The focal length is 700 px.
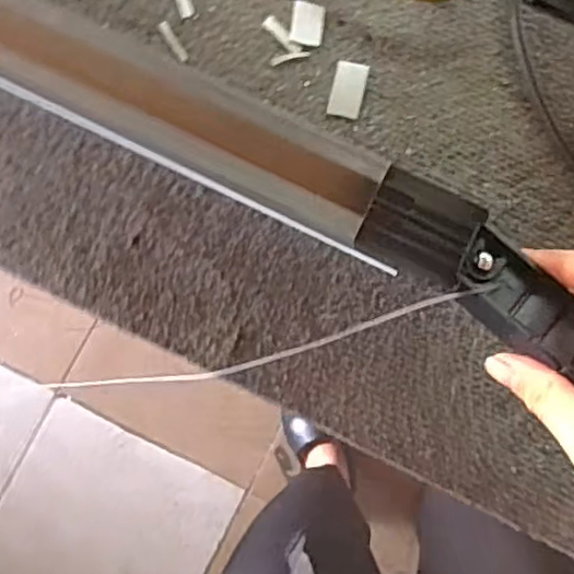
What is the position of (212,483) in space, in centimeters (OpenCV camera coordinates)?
(-12.8, 34.5, 132.5)

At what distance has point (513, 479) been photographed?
1.185 feet

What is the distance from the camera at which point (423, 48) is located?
0.364m

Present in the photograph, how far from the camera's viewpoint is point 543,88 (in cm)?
35.9

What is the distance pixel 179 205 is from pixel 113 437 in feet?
3.488

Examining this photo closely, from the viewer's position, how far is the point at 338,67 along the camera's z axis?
1.203 feet

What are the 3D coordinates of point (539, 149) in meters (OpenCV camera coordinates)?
(0.136, -0.074, 0.361)

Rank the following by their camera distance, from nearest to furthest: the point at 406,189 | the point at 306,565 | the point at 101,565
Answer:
the point at 406,189 → the point at 306,565 → the point at 101,565

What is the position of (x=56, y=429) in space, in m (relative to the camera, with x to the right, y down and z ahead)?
(-0.419, 0.253, 1.375)

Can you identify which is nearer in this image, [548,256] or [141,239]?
[548,256]

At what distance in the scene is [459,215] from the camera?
277 mm

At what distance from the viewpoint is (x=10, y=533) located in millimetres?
1359

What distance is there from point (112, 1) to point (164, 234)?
13.2cm

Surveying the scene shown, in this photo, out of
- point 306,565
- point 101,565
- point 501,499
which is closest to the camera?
point 501,499

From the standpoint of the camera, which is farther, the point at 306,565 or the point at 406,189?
the point at 306,565

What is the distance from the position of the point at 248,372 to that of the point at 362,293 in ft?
0.232

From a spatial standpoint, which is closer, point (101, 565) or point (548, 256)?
point (548, 256)

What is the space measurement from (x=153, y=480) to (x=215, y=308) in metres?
1.037

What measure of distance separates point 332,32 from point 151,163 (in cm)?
12.1

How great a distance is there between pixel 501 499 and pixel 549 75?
0.223 m

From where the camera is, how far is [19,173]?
0.377 metres

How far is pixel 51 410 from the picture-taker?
1.377 meters

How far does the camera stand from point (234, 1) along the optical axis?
370 millimetres
